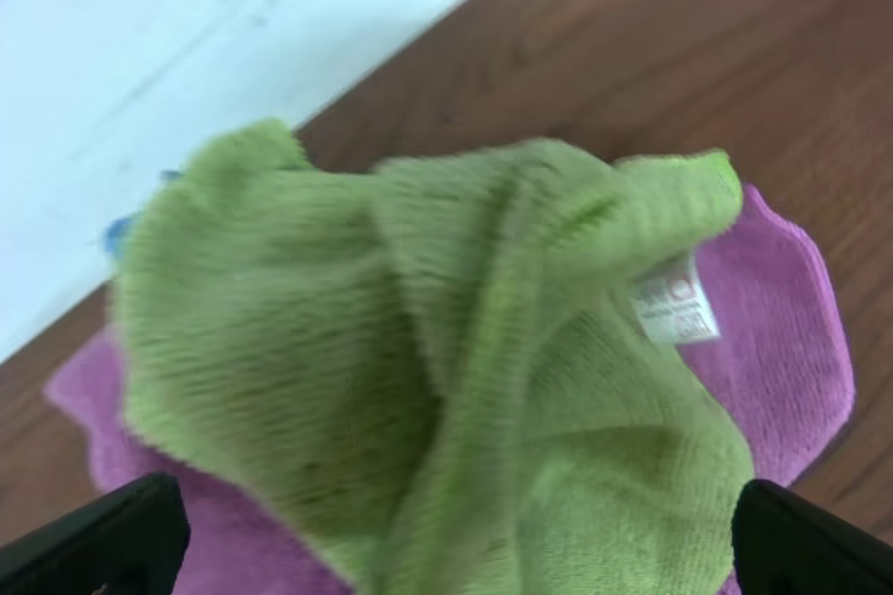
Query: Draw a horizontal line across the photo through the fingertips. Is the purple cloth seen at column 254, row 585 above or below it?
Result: below
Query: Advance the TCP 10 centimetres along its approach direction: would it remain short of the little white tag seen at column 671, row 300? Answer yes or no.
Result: no
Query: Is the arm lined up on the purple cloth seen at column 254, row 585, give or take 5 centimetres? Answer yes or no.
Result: no
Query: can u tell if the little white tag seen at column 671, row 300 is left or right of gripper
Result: right
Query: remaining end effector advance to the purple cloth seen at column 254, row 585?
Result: 1.3 inches
